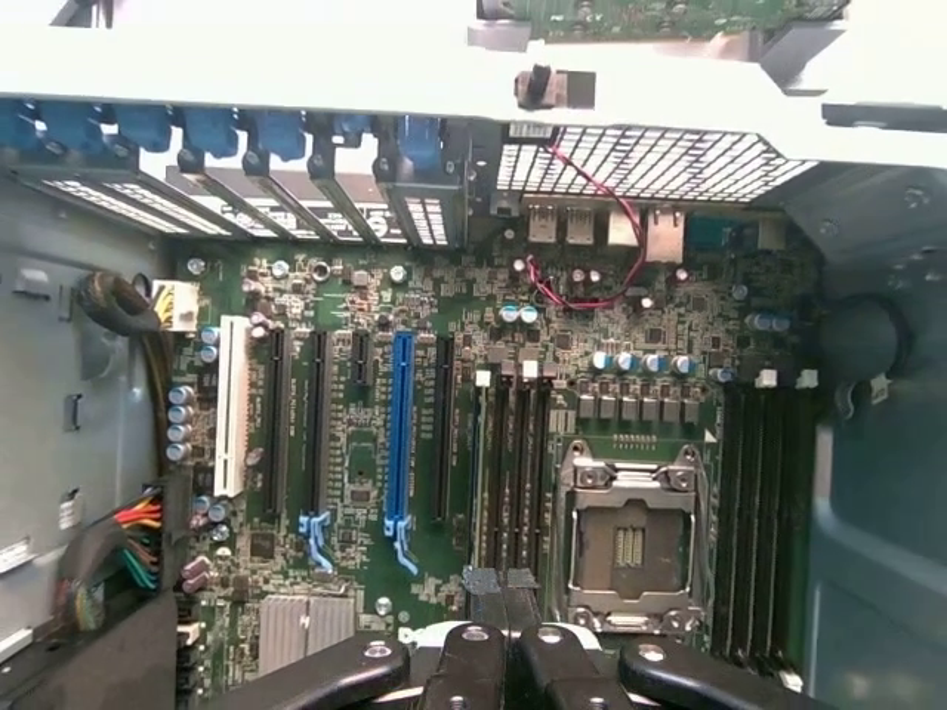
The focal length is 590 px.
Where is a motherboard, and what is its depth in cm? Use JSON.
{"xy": [395, 420], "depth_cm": 28.0}
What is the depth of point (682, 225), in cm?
26.2
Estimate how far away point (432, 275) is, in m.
0.29
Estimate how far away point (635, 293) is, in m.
0.29
